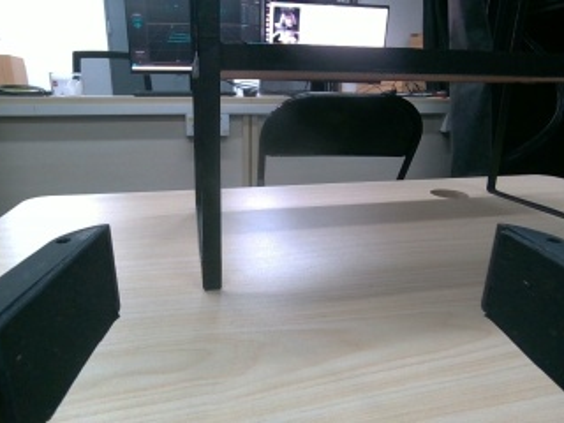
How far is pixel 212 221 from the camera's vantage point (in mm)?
217

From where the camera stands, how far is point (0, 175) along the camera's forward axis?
52.27 inches

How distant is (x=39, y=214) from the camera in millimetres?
425

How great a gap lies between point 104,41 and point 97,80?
1444 mm

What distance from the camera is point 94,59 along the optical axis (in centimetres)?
211.2

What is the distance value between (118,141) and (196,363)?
1.396 meters

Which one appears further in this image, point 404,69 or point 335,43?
point 335,43

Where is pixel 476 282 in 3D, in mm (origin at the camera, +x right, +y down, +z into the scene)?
(137, 50, 276)

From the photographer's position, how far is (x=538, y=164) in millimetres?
1450

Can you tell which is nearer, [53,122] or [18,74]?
[53,122]

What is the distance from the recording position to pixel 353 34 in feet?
6.152

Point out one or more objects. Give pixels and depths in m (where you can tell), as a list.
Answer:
- black chair [341,133]: 1.011 m
- rack leg [207,150]

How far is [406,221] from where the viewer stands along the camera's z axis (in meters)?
0.412

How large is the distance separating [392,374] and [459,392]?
0.092ft

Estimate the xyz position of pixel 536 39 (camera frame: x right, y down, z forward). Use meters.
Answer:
(0.912, -0.617, 1.414)

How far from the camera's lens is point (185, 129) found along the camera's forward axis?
146.6cm

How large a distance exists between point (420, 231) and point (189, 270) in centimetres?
22.6

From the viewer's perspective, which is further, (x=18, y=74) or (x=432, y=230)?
(x=18, y=74)
